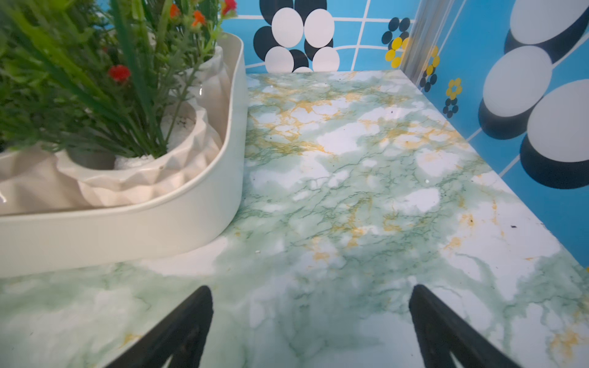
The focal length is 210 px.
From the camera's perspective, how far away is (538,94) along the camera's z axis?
9.66 inches

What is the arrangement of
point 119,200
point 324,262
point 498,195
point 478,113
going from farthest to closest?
point 478,113 > point 498,195 > point 324,262 > point 119,200

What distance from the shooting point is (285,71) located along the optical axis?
15.83 inches

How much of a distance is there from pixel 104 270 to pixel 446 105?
49.3 centimetres

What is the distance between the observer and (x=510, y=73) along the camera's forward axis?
27.0 cm

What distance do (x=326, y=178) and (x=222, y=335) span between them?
155mm

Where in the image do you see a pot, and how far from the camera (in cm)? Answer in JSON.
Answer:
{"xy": [143, 178], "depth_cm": 11.3}

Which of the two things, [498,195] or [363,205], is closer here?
[363,205]

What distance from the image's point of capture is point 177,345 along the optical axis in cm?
8.0

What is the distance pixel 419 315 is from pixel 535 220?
0.231m

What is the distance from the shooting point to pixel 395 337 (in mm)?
142

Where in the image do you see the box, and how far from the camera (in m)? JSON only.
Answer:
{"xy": [159, 229], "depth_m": 0.126}

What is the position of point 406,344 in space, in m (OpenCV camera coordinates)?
(0.070, 0.103, 0.140)

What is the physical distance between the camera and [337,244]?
0.181 meters

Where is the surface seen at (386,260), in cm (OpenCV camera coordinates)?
(7.0, 6.3, 17.5)

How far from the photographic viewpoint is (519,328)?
0.149m

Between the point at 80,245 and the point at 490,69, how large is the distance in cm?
46.8

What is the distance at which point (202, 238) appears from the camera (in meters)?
0.155

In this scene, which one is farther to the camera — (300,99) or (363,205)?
(300,99)
